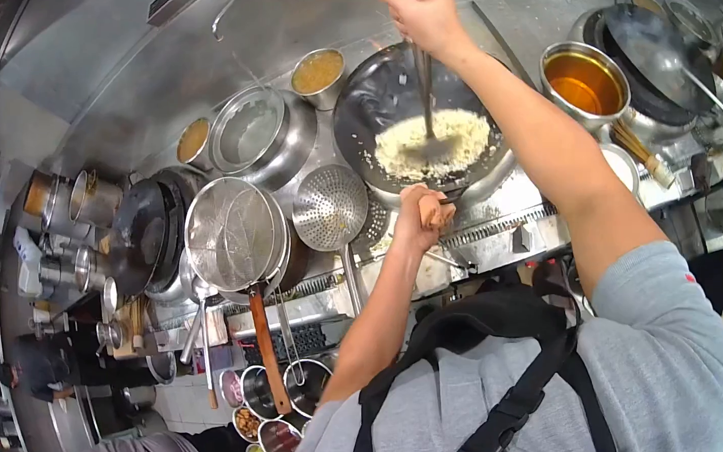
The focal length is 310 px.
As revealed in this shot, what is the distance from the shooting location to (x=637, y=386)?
0.391 ft

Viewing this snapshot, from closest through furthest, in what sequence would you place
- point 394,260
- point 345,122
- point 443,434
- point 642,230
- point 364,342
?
1. point 443,434
2. point 642,230
3. point 364,342
4. point 394,260
5. point 345,122

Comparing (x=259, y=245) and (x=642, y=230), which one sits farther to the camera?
(x=259, y=245)

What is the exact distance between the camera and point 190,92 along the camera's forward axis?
4.033ft

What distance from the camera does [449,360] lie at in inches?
10.78

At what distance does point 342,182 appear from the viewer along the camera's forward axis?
876 mm

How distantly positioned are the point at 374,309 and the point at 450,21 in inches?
16.00

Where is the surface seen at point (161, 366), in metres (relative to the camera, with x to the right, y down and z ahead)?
(-1.165, 0.777, 1.372)

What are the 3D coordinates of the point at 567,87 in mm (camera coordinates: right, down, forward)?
(510, -358, 602)

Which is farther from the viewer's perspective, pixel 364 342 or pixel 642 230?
pixel 364 342

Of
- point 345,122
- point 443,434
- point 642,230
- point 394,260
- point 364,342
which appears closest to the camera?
point 443,434

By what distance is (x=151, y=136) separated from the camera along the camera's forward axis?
1.308 m

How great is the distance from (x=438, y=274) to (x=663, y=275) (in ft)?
1.781

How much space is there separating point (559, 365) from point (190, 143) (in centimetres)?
128.0

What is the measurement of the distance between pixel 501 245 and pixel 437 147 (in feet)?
0.923

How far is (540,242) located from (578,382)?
0.587 m

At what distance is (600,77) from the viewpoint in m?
0.569

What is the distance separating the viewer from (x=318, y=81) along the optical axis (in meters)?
0.895

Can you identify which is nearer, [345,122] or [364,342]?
[364,342]

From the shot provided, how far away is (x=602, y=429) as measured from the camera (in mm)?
116

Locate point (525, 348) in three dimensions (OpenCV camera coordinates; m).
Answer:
(0.134, 0.102, 0.218)

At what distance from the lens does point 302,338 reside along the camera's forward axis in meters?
1.587

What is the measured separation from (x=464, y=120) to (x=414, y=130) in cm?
12.0
